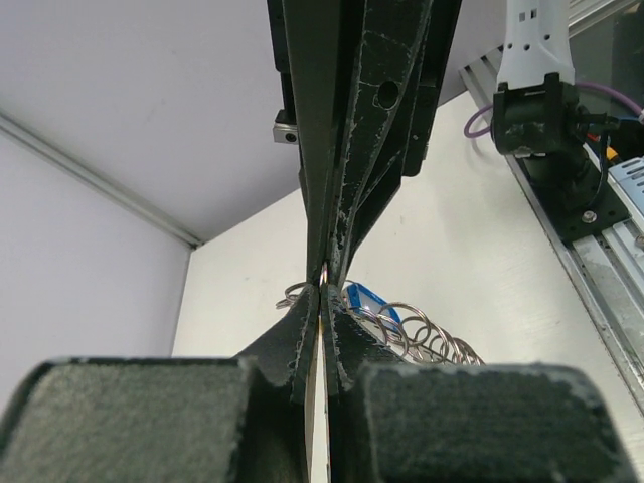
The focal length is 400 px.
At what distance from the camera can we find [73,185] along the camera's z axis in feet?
2.641

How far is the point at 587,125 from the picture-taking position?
41.4cm

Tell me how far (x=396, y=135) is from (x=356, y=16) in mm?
54

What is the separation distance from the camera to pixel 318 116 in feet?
0.469

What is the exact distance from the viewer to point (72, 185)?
2.634ft

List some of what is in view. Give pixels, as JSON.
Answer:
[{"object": "blue-tagged key", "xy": [364, 303]}]

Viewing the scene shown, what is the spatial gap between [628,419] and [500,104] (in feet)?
1.038

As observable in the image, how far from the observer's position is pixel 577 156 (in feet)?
1.438

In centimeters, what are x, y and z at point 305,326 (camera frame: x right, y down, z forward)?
(-0.4, 2.1, 10.0)

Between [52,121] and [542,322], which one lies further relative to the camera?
[52,121]

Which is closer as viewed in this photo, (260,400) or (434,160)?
(260,400)

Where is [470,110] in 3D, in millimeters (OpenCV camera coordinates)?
(240, -219, 637)

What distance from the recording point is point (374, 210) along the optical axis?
7.28 inches

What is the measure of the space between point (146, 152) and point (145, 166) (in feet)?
0.131

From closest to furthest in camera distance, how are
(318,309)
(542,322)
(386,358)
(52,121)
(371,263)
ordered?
(386,358)
(318,309)
(542,322)
(371,263)
(52,121)

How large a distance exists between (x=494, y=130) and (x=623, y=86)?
237 millimetres

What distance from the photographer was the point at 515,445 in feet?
0.099

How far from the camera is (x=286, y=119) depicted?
0.654 ft
